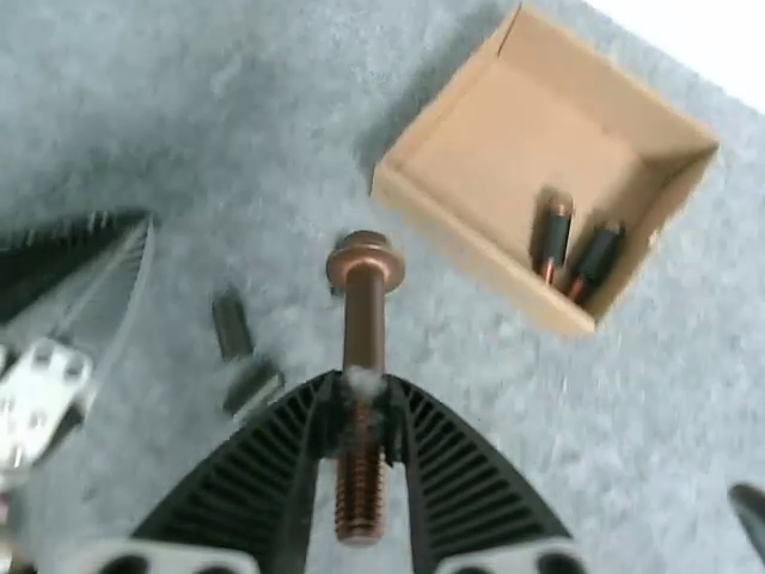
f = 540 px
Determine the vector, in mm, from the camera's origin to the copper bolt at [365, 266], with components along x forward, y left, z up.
(158, 10, 6)

